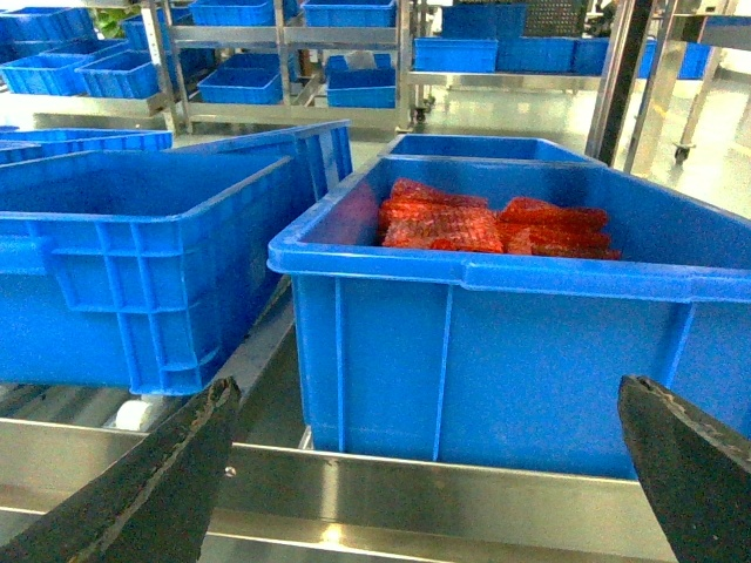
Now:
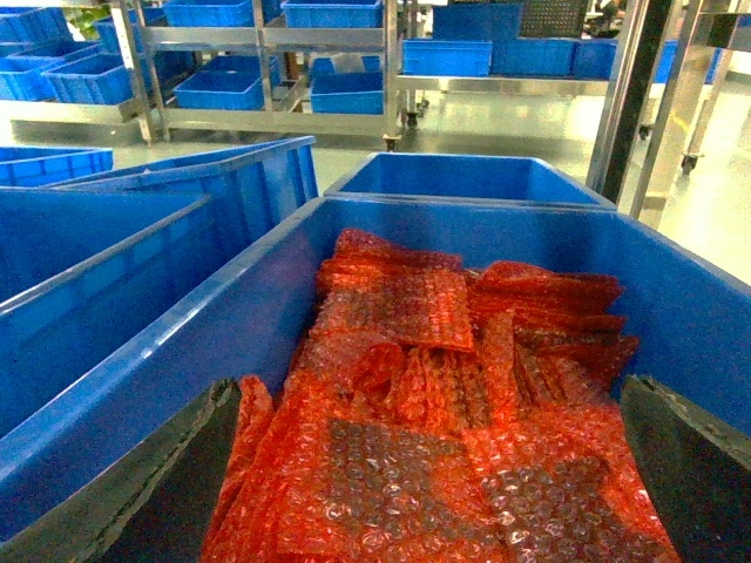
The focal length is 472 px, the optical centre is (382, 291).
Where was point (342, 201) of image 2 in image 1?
[394, 159]
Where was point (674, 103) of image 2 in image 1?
[653, 91]
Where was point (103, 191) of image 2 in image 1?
[201, 154]
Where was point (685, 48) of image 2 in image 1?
[663, 43]
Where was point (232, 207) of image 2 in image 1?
[302, 167]
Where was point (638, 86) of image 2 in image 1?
[626, 75]
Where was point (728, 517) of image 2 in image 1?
on the gripper
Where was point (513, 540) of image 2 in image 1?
hidden
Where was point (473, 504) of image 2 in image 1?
hidden
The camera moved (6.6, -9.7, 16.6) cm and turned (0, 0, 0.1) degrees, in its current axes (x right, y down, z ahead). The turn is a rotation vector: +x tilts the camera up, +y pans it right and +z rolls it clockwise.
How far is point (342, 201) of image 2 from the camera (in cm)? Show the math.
In image 1: (394, 159)
Lens distortion: small
Corrected for the turn = (394, 159) rotated by (0, 0, -0.1) degrees = (394, 159)
Shift in x = 394 − 342 = 52 px
Pixels from centre = 394 − 382 = 12 px
Depth = (focal length × move right − pixels from centre × move ahead) ÷ shift = (472 × 6.6 − 12 × 16.6) ÷ 52 = (3115.2 − 199.2) ÷ 52 = 2916 ÷ 52 = 56.1 cm
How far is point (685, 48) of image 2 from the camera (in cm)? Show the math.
In image 1: (663, 43)
Lens distortion: small
Corrected for the turn = (663, 43) rotated by (0, 0, -0.1) degrees = (663, 43)
Shift in x = 663 − 685 = -22 px
Pixels from centre = 663 − 382 = 281 px
Depth = (focal length × move right − pixels from centre × move ahead) ÷ shift = (472 × 6.6 − 281 × 16.6) ÷ (-22) = (3115.2 − 4664.6) ÷ (-22) = -1549.4 ÷ (-22) = 70.4 cm
